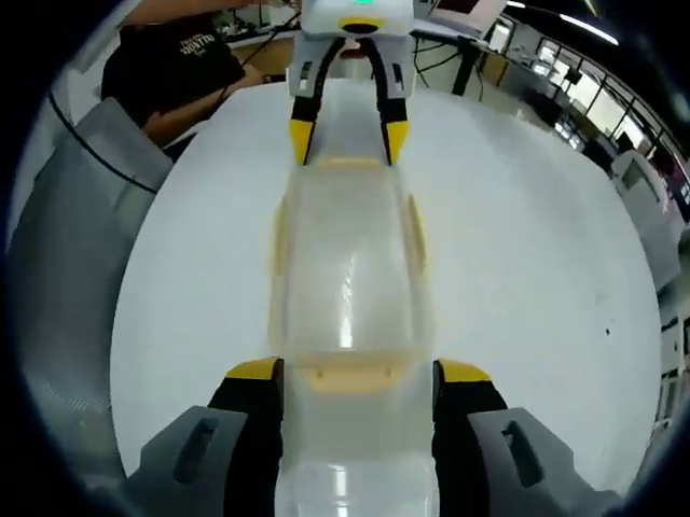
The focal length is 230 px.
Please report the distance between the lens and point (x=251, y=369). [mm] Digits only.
92
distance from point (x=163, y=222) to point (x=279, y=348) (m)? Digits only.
0.191
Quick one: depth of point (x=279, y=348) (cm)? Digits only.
14.2
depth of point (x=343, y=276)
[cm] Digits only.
16.8
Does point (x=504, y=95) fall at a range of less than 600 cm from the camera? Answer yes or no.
yes
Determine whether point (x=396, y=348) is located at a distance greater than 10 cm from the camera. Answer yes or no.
yes
